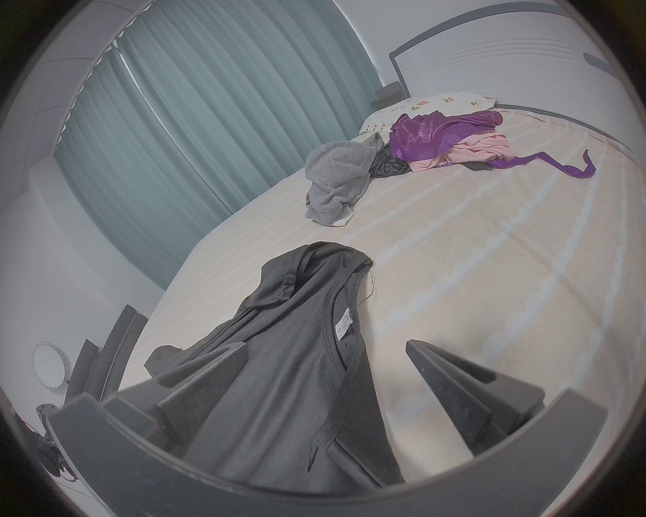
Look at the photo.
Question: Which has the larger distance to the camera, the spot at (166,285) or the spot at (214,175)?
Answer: The spot at (166,285).

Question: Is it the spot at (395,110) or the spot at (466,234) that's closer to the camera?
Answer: The spot at (466,234).

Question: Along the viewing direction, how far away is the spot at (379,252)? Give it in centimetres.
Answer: Approx. 22.7 centimeters.

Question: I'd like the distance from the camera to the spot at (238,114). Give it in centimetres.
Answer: Approx. 100.0 centimeters.

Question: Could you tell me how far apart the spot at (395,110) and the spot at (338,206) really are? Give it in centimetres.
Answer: Approx. 74.1 centimeters.

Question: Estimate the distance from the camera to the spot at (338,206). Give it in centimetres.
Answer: Approx. 30.3 centimeters.

